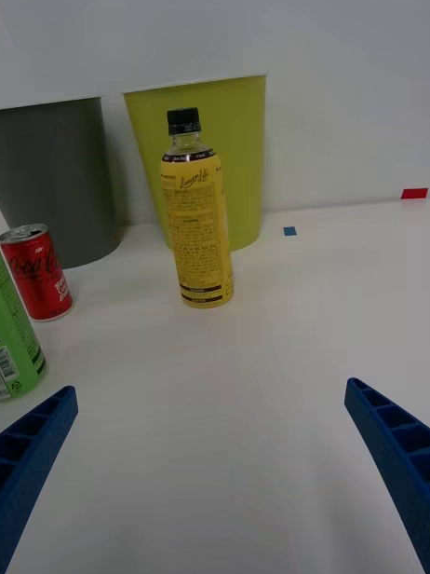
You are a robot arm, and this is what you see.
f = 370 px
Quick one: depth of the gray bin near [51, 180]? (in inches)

19.1 inches.

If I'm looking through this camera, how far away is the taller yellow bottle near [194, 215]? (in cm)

Maybe 36.0 centimeters.

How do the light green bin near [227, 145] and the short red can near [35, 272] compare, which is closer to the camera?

It's the short red can.

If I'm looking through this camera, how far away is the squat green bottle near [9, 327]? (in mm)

The depth is 296 millimeters.

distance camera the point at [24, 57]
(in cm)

It's about 56.2 centimeters away.

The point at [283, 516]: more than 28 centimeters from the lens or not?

No.

